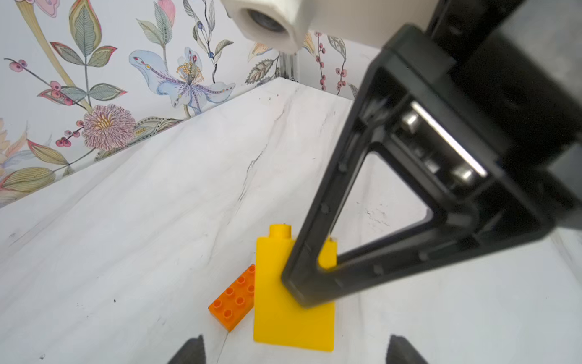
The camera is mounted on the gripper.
Question: what is distance of the point at (x=303, y=143) to the camera
I need it in mm.
Answer: 515 millimeters.

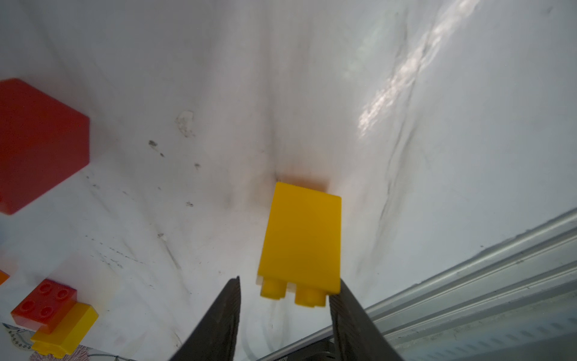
Question: what is distance of the point at (x=126, y=206) to the camera
I need it in mm.
Answer: 134 millimeters.

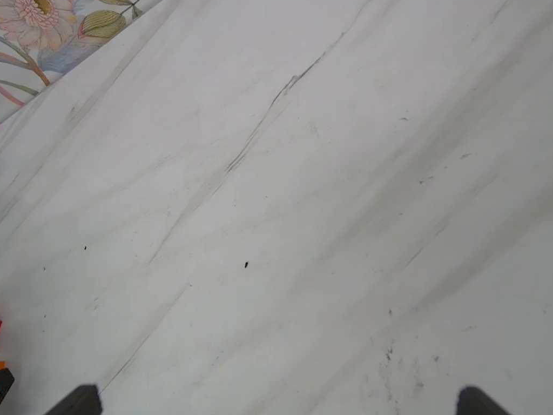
Question: what is distance of the point at (x=485, y=119) to the camera
I need it in mm.
Answer: 221 millimeters.

